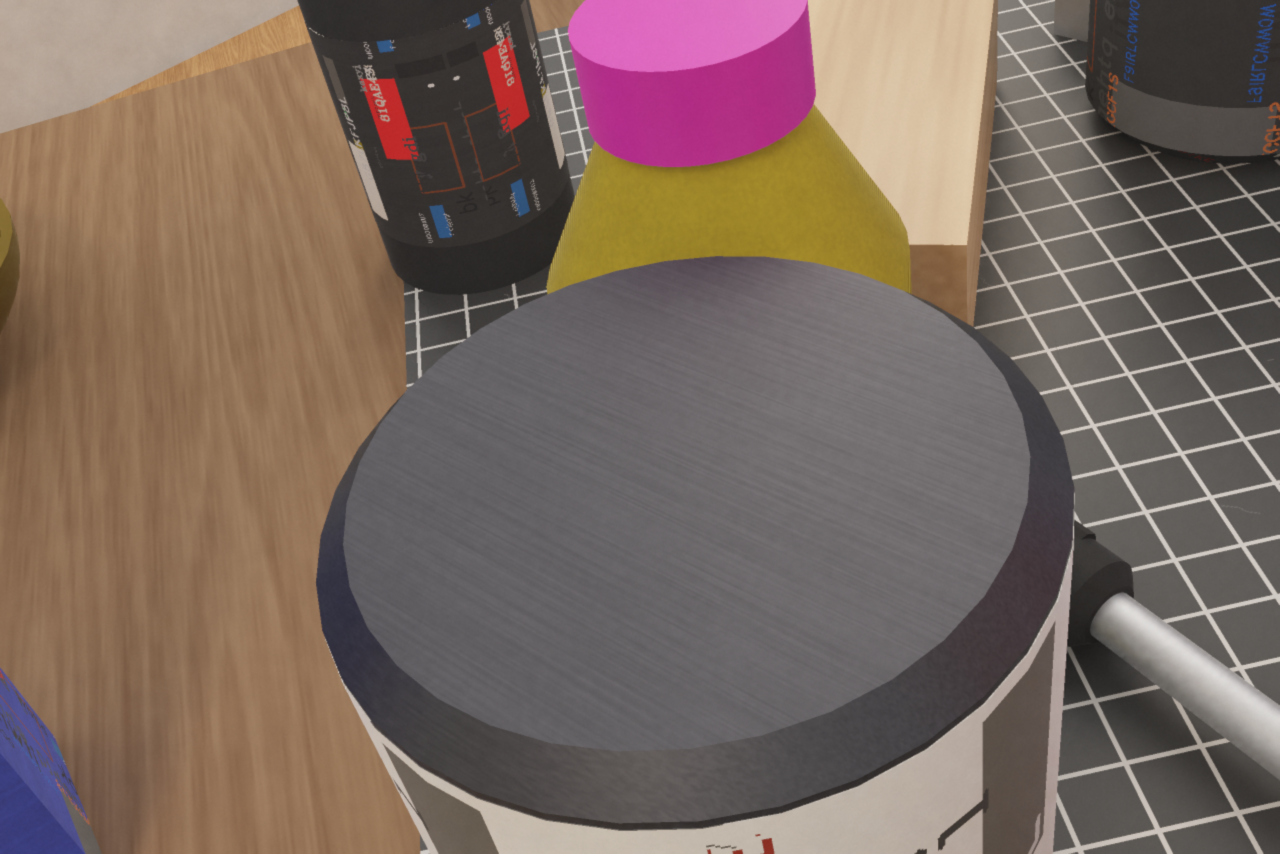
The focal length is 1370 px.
1. Compare the depth of the spot at pixel (948,571) and the spot at pixel (378,338). Which is farther?
A) the spot at pixel (948,571)
B) the spot at pixel (378,338)
B
2. At what distance from the camera does the spot at pixel (1279,126) appear?
A) 32.1 centimetres
B) 66.8 centimetres
A
3. Depth reading at the spot at pixel (750,777)?
A) 4.8 centimetres
B) 16.1 centimetres
C) 7.1 centimetres
D) 10.7 centimetres
D
4. In this picture, how far from the camera is the spot at pixel (1242,0)?
A) 14.0 centimetres
B) 30.3 centimetres
C) 142.0 centimetres
D) 65.6 centimetres
B
5. Compute the depth of the spot at pixel (146,536) in camera coordinates.
A) 56.3 centimetres
B) 193.8 centimetres
C) 30.3 centimetres
D) 104.5 centimetres
C
6. how far apart the spot at pixel (1242,0) and the spot at pixel (146,536)
A) 27.1 centimetres
B) 70.7 centimetres
C) 16.8 centimetres
D) 43.7 centimetres
A
